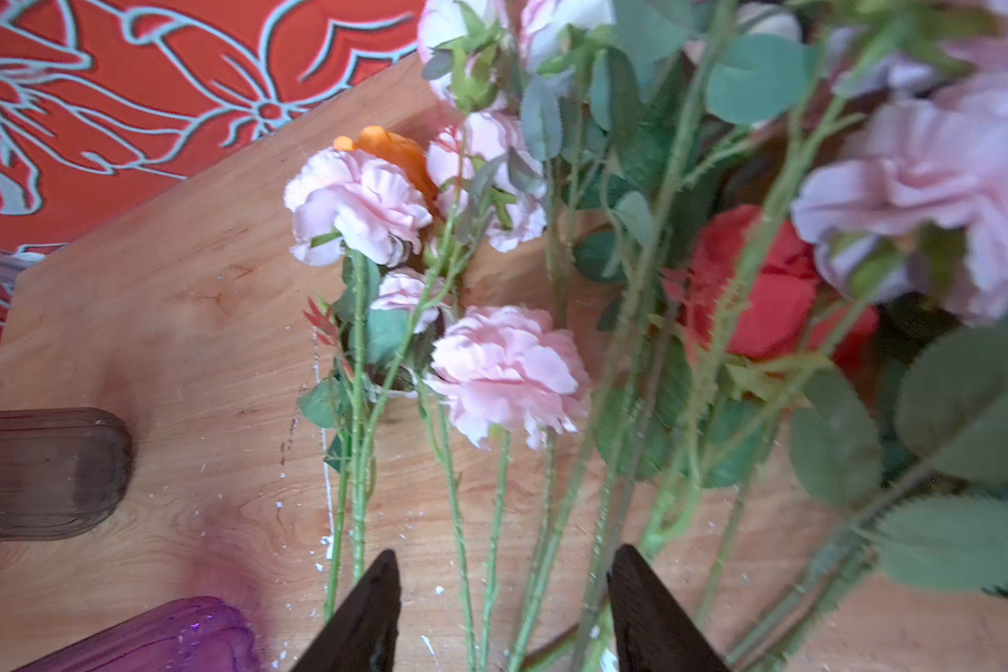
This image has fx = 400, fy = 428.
> Report x, y, z in meters for the purple vase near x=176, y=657, relative to the camera, with axes x right, y down, z forward.
(-0.190, 0.173, 0.231)
> Write the position of the pink bloom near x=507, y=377 relative to the camera as x, y, z, in meters, using the axes x right, y down, z forward.
(0.000, 0.017, 0.175)
